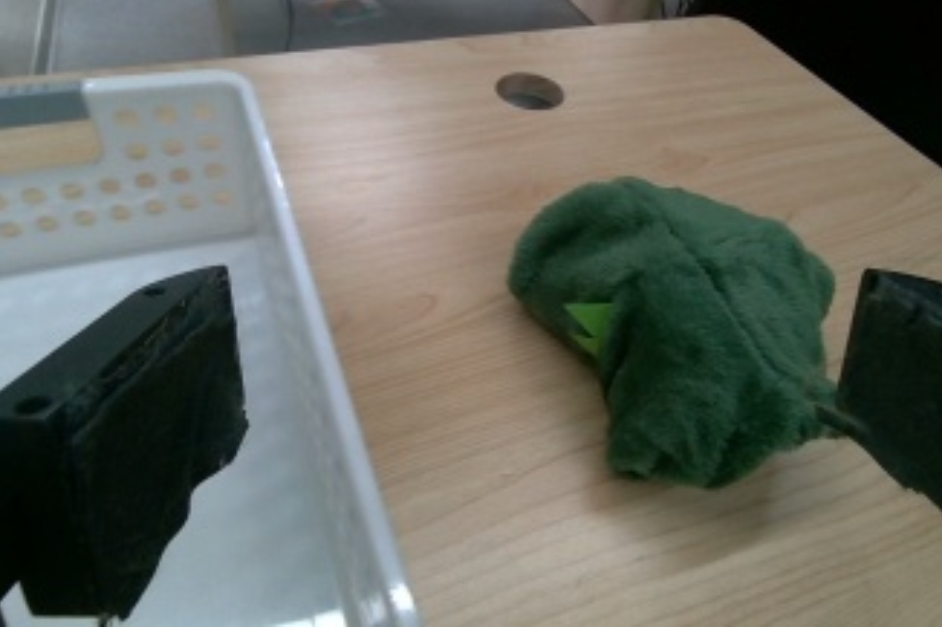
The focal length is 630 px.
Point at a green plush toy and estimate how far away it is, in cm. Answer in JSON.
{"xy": [674, 284], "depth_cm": 23.4}
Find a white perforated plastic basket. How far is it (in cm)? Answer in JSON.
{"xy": [13, 235], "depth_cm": 27.4}
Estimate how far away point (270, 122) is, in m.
0.390
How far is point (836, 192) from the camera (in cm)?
41.0
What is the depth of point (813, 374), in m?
0.223
